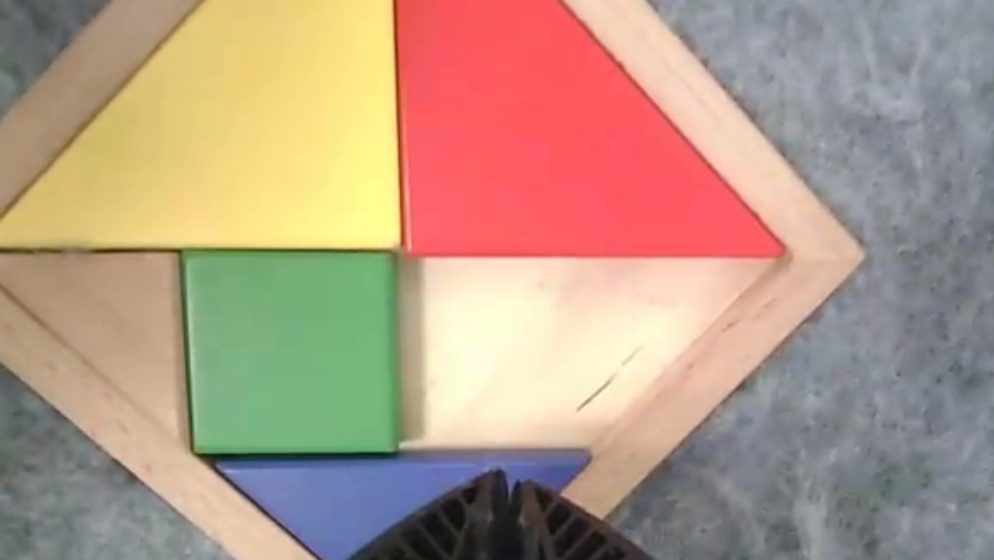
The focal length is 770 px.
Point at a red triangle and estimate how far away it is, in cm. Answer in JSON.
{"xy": [536, 148], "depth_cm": 13.5}
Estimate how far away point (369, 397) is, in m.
0.14
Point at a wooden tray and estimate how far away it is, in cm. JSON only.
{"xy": [601, 354], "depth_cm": 14.9}
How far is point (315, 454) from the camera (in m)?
0.14
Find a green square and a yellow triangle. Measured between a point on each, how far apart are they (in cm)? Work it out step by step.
Green square: pixel (292, 328), depth: about 13.7 cm
Yellow triangle: pixel (249, 136), depth: about 13.1 cm
Difference across the image: about 3.2 cm
Depth difference = 13.7 - 13.1 = 0.6 cm
Total distance = sqrt(difference across the image^2 + depth difference^2) = sqrt(3.2^2 + 0.6^2) = 3.3 cm
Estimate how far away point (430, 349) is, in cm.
14.5
